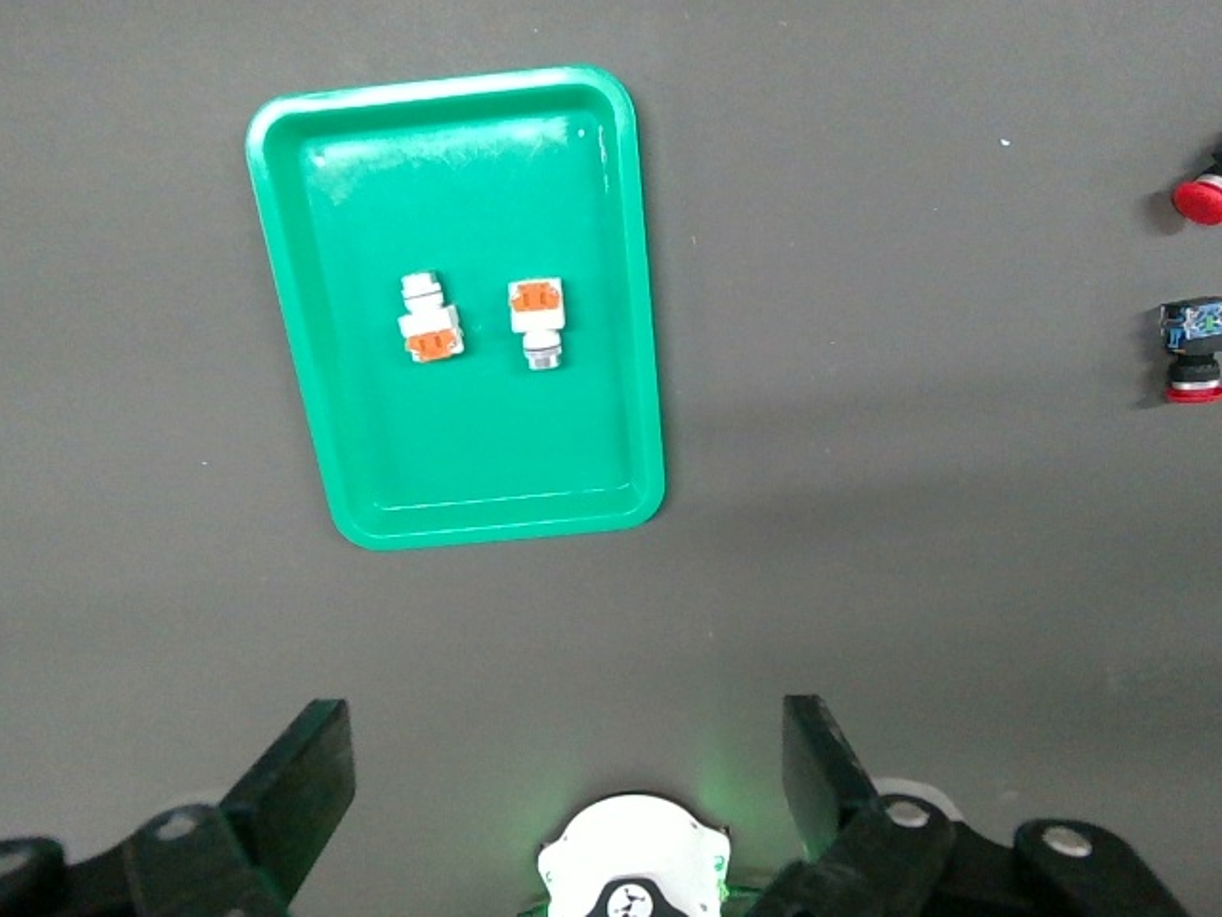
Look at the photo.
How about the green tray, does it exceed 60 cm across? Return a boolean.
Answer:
false
